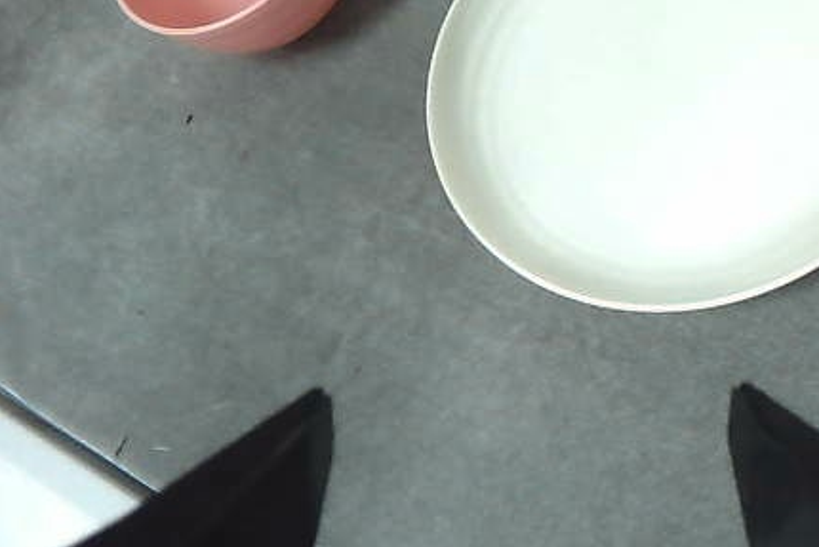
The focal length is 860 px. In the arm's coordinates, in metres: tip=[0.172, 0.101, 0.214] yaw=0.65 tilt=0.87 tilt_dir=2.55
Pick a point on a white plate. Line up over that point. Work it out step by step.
White plate: pixel (694, 63)
Going straight down, the gripper lands at: (733, 531)
Gap right in the image ≈ 0.002 m
Gap up in the image ≈ 0.178 m
Image right, in the arm's axes = (cos(yaw), sin(yaw)) = (cos(0.65), sin(0.65)) = (0.796, 0.605)
Image up, in the arm's axes = (-sin(yaw), cos(yaw)) = (-0.605, 0.796)
Move = gap right × image right + gap up × image up = 0.002 × (0.796, 0.605) + 0.178 × (-0.605, 0.796) = (-0.106, 0.143) m
Target = tip + move = (0.172, 0.101) + (-0.106, 0.143) = (0.066, 0.244) m
Length of the move = √((-0.106)² + 0.143²) = 0.178 m
Lined up already (within 0.02 m)? 0.178 ≥ 0.02, so no
